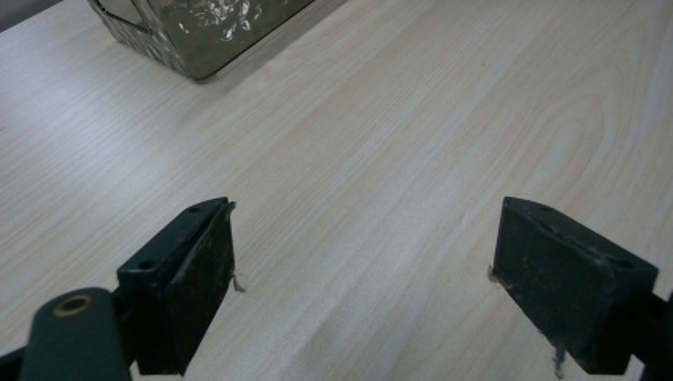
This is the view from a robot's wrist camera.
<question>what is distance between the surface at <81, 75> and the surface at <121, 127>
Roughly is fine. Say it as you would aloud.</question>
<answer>Ten centimetres.</answer>
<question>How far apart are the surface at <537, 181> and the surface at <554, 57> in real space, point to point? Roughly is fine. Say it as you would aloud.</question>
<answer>Ten centimetres.</answer>
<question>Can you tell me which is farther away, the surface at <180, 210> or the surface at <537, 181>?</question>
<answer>The surface at <180, 210>.</answer>
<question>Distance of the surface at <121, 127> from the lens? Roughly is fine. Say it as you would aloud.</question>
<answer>Twenty-four centimetres.</answer>
